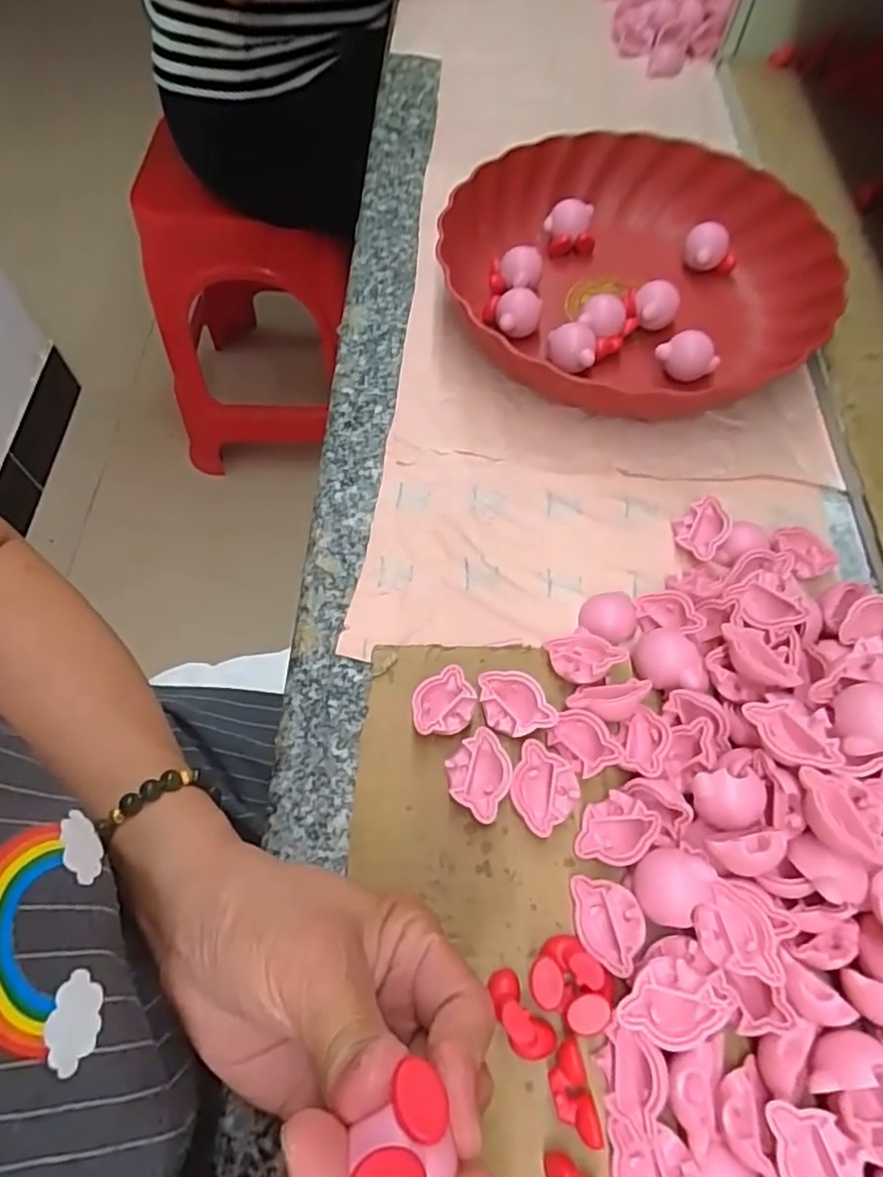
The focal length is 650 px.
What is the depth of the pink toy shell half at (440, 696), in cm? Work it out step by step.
Opposite edges: (449, 665), (449, 736)
Actual size ≈ 3.3 cm
Size in the image = 736 - 665 = 71 px
Distance = focal length × actual size / size in the image = 650 × 3.3 / 71 = 30.2 cm
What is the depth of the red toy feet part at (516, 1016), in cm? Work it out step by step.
Opposite edges: (490, 976), (547, 1058)
Actual size ≈ 3.8 cm
Size in the image = √((547 - 490)² + (1058 - 976)²) = 100 px
Distance = focal length × actual size / size in the image = 650 × 3.8 / 100 = 24.7 cm
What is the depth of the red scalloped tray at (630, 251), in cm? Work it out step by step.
Opposite edges: (444, 276), (847, 276)
Actual size ≈ 26.1 cm
Size in the image = 847 - 444 = 403 px
Distance = focal length × actual size / size in the image = 650 × 26.1 / 403 = 42.1 cm
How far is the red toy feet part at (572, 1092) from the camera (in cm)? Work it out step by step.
Opposite edges: (563, 1037), (595, 1151)
Actual size ≈ 4.2 cm
Size in the image = √((595 - 563)² + (1151 - 1037)²) = 118 px
Distance = focal length × actual size / size in the image = 650 × 4.2 / 118 = 23.1 cm
